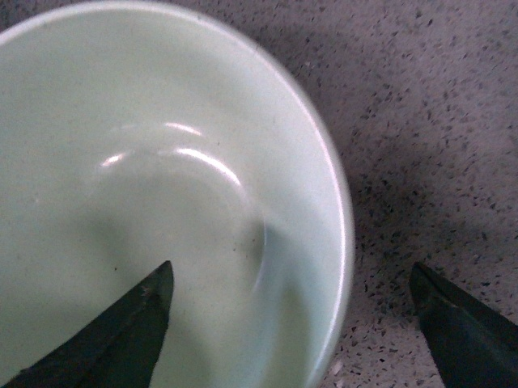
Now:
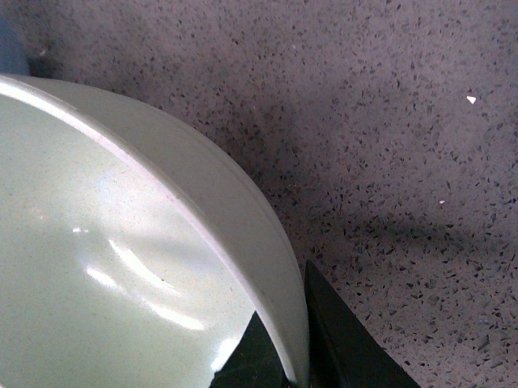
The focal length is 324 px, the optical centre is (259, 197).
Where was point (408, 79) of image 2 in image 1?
[442, 111]
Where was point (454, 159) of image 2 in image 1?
[493, 208]
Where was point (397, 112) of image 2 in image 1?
[430, 150]
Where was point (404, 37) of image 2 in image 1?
[438, 60]
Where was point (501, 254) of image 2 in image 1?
out of view
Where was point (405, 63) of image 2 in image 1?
[439, 91]
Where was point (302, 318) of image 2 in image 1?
on the gripper
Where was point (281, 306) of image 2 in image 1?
on the gripper
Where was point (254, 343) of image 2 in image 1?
on the gripper
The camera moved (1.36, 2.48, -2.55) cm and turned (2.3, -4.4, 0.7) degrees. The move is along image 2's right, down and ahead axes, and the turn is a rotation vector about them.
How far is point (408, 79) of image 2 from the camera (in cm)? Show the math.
Match in image 1: (442, 111)
Lens distortion: small
Corrected for the turn = (442, 111) rotated by (-2.3, 4.4, -0.7) degrees = (473, 119)
Shift in x = 473 - 408 = 65 px
Pixels from centre = 473 - 259 = 214 px
Depth = (focal length * move right - pixels from centre * move ahead) / shift = (324 * 1.36 - 214 * (-2.55)) / 65 = (440.64 - (-545.7)) / 65 = 986.34 / 65 = 15.2 cm
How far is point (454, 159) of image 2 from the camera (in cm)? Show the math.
Match in image 1: (493, 208)
Lens distortion: small
Corrected for the turn = (493, 208) rotated by (-2.3, 4.4, -0.7) degrees = (534, 219)
Shift in x = 534 - 454 = 80 px
Pixels from centre = 534 - 259 = 275 px
Depth = (focal length * move right - pixels from centre * move ahead) / shift = (324 * 1.36 - 275 * (-2.55)) / 80 = (440.64 - (-701.25)) / 80 = 1141.89 / 80 = 14.3 cm
